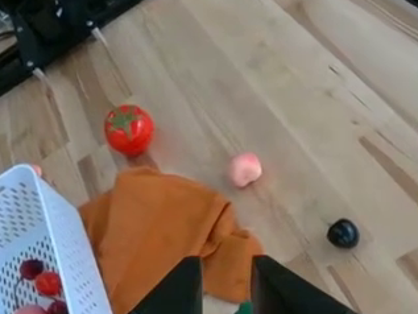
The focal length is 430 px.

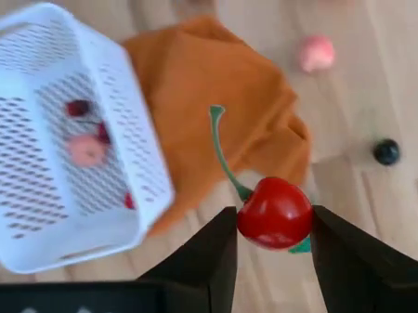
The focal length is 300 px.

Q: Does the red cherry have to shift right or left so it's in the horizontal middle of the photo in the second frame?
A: left
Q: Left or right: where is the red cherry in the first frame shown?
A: left
